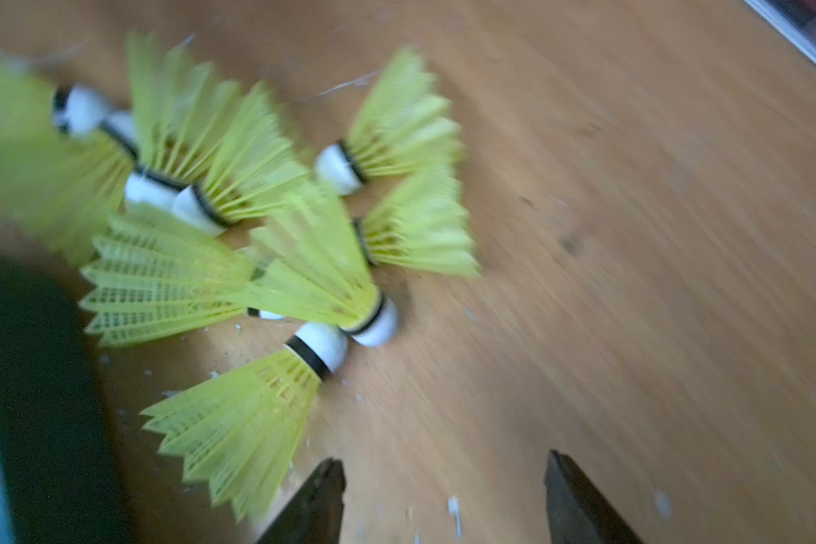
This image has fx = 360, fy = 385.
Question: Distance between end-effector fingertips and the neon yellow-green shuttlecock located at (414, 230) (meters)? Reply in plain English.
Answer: Straight-line range from the fingertips to the neon yellow-green shuttlecock located at (414, 230): 0.110 m.

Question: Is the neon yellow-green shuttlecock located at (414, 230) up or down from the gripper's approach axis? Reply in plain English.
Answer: For pointing at the neon yellow-green shuttlecock located at (414, 230), the required vertical shift in the gripper's frame is up.

